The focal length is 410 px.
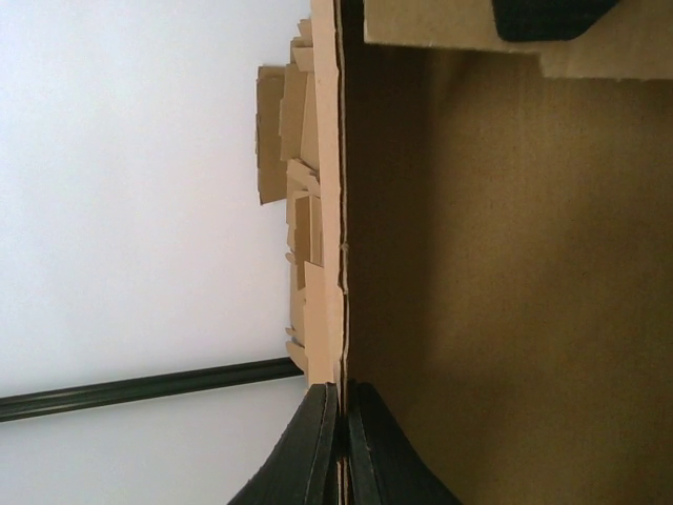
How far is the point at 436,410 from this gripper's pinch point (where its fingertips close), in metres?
0.036

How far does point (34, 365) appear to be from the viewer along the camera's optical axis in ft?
2.152

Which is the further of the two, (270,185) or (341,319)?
(270,185)

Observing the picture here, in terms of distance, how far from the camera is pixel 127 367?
71.9 centimetres

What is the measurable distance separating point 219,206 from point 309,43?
278 mm

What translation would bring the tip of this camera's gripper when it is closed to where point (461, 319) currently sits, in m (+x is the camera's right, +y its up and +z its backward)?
(0.033, 0.017, -0.020)

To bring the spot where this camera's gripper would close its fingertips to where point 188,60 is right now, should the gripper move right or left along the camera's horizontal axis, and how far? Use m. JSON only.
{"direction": "left", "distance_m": 0.186}

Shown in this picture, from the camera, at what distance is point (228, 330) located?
74.7cm

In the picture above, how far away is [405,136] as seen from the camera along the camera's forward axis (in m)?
0.106

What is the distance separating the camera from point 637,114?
0.120 metres

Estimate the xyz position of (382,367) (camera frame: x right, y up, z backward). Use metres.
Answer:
(0.011, -0.030, -0.110)

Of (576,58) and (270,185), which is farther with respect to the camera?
(270,185)

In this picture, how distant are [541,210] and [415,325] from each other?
48 millimetres

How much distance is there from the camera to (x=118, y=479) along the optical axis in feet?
2.021

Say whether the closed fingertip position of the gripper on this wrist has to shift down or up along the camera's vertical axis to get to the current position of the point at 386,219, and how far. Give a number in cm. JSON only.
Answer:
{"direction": "up", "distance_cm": 4.4}

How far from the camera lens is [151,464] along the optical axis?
2.107 ft

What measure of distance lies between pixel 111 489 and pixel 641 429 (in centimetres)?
70.3

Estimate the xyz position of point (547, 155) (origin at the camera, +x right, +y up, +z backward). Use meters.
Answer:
(0.058, 0.028, -0.114)

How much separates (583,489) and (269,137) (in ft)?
1.734

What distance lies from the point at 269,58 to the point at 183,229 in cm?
27.3

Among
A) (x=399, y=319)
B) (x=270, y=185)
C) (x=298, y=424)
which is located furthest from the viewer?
(x=270, y=185)

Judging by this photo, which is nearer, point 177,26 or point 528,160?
point 528,160

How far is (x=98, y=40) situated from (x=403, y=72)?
1.632 ft

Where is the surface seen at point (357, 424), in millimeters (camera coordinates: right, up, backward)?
(3, -29, -71)

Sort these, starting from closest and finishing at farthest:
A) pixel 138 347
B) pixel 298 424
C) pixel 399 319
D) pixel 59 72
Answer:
pixel 298 424
pixel 399 319
pixel 59 72
pixel 138 347

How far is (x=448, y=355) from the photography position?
115 mm

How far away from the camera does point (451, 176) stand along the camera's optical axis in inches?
4.31
